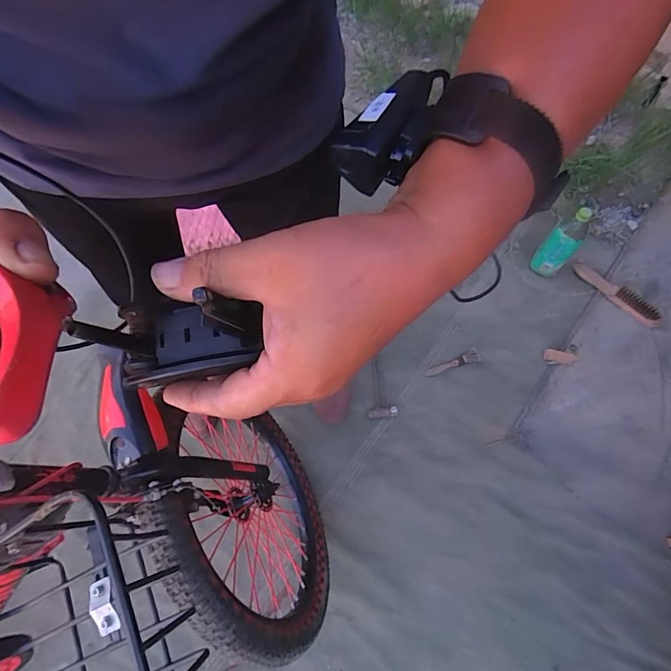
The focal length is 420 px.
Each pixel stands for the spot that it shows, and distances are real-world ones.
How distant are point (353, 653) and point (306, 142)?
0.92 meters

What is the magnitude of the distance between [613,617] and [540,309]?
71.4 cm

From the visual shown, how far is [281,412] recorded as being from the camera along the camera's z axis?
106.6 cm

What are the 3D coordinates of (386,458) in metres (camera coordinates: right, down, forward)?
(0.121, 0.292, 0.976)

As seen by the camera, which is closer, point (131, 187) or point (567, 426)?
point (131, 187)

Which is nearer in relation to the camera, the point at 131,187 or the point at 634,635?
the point at 131,187

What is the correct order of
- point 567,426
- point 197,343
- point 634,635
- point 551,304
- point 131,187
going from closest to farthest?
point 197,343
point 131,187
point 634,635
point 567,426
point 551,304

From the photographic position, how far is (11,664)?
2.091 feet

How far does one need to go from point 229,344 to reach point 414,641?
88.0cm

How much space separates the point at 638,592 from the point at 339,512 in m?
0.63

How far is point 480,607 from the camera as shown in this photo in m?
0.83

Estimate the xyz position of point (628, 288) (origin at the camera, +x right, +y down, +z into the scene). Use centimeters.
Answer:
(77.1, -12.1, 109.6)

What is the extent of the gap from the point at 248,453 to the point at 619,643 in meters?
0.82

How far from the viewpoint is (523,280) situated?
1.19 metres

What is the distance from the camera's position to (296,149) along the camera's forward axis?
1.533 feet

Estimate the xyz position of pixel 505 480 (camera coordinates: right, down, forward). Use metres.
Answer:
(0.387, 0.332, 0.932)

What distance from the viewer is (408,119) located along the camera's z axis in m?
0.23

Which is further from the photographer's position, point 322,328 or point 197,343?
point 197,343

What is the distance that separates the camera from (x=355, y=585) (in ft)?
2.84

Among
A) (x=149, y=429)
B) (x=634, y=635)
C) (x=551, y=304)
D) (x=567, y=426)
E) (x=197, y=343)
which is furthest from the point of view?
(x=551, y=304)

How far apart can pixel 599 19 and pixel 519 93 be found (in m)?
0.05

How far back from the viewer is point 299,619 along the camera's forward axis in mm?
642

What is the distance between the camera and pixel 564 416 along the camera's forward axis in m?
0.99
